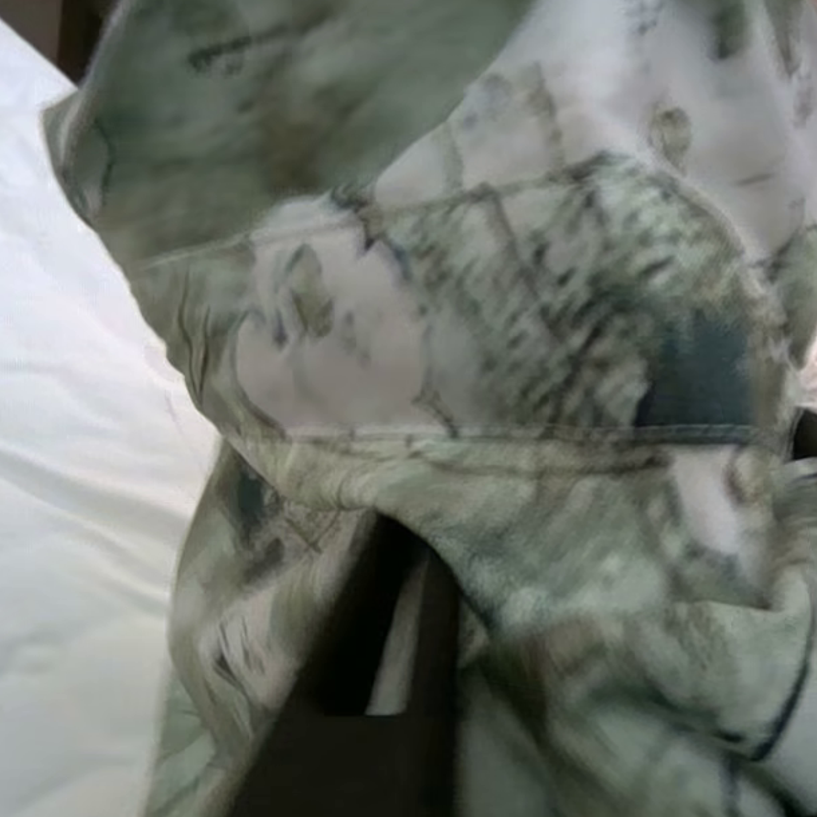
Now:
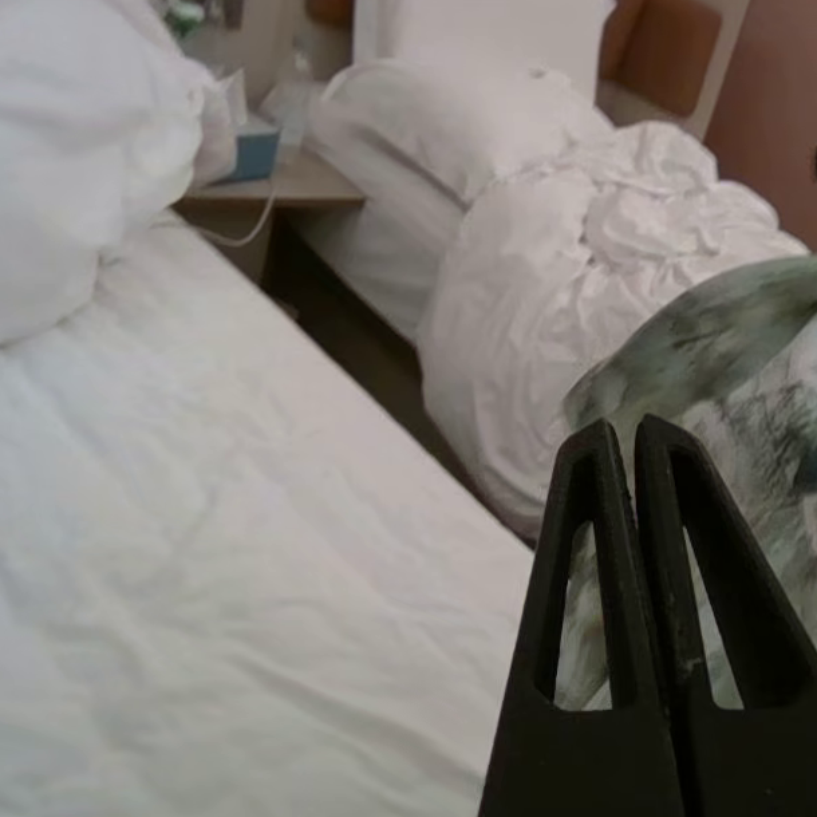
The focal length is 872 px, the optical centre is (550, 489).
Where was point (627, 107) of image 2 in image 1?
out of view
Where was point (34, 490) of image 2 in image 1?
out of view
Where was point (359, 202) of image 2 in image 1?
out of view
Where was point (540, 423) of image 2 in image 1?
hidden
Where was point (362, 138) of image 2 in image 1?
out of view
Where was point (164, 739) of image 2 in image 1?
out of view
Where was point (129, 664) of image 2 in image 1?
out of view
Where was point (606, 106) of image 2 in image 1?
out of view
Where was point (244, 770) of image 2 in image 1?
out of view
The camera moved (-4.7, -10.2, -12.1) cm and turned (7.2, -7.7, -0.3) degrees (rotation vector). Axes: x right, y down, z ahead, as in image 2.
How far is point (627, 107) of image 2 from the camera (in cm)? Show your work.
In image 1: out of view, so can't triangulate
Depth by eye: about 261.5 cm
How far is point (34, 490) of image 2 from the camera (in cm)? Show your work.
In image 1: out of view, so can't triangulate
Depth by eye: about 73.1 cm
